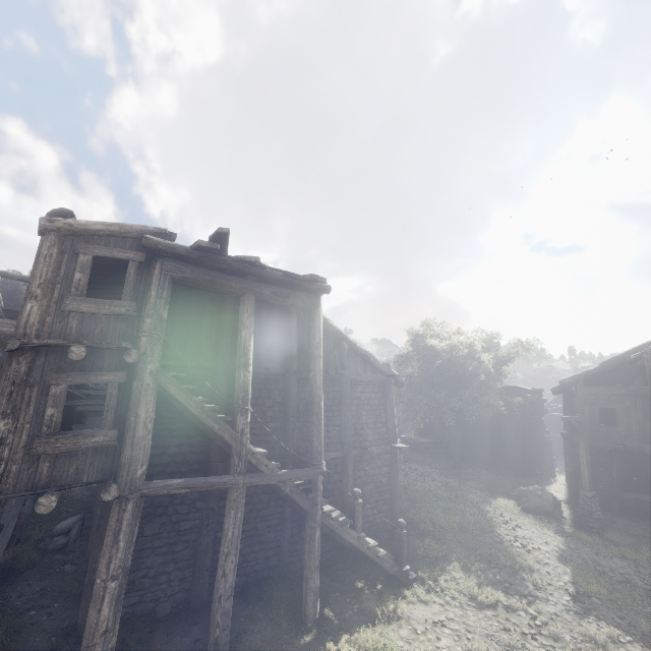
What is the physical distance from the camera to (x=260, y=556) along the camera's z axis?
1015cm

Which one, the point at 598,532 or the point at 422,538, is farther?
the point at 598,532

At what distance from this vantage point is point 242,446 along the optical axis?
8.15 m

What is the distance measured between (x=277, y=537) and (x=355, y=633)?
3.50 meters

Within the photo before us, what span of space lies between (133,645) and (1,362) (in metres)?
15.5

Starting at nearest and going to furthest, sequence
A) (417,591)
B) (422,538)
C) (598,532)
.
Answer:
(417,591)
(422,538)
(598,532)

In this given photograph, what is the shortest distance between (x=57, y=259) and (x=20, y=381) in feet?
8.45

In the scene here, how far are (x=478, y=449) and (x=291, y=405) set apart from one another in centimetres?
2393

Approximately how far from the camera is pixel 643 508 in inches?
691

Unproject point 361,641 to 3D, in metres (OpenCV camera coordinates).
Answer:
(0.88, 7.66, 7.90)

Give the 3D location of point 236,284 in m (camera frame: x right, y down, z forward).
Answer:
(-2.39, -1.11, 8.74)

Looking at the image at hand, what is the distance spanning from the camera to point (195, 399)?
7719 mm

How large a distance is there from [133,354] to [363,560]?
10537 mm

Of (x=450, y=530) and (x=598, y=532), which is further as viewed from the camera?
(x=598, y=532)

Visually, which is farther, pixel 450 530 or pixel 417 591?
pixel 450 530

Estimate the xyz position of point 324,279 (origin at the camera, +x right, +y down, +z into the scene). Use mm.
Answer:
(-14, -1315, 9250)

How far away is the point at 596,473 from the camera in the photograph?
61.6 ft

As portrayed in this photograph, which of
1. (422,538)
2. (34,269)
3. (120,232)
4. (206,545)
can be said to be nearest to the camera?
(34,269)

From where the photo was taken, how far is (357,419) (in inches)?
512

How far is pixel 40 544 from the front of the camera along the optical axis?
10242 millimetres

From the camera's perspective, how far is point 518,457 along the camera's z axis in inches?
992

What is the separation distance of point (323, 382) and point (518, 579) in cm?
921

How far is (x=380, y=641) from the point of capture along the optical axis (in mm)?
7551
